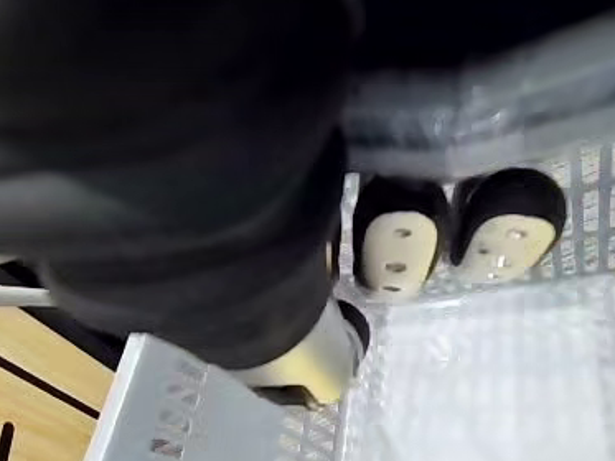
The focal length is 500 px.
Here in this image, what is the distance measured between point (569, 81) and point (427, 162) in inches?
0.80

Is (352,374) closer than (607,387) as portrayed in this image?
Yes

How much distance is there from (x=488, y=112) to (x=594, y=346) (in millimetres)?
329

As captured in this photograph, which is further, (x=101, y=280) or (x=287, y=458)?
(x=287, y=458)

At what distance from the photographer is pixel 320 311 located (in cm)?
8.4

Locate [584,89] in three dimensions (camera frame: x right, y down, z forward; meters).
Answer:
(0.036, -0.018, 0.069)

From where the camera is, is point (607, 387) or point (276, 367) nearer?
point (276, 367)

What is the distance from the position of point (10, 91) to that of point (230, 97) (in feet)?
0.064

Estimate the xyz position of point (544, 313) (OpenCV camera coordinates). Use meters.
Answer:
(0.175, 0.062, 0.365)

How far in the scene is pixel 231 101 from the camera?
5.2cm

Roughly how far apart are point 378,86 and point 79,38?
44 mm

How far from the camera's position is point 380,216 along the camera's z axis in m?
0.092

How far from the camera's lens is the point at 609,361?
0.326 m

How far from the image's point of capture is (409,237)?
9.4cm

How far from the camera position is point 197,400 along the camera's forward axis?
0.839 ft

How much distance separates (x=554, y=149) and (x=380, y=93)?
26 mm

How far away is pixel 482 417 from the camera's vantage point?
0.340 m

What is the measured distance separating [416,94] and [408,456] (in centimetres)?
32.6

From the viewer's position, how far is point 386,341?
1.323 ft

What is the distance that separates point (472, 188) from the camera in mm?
97

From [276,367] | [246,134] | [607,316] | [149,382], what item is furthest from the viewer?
[607,316]

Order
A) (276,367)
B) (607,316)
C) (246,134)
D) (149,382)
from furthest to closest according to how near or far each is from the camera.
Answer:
(607,316) → (149,382) → (276,367) → (246,134)

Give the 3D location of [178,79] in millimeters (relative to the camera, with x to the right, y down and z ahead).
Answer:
(-12, -14, 49)
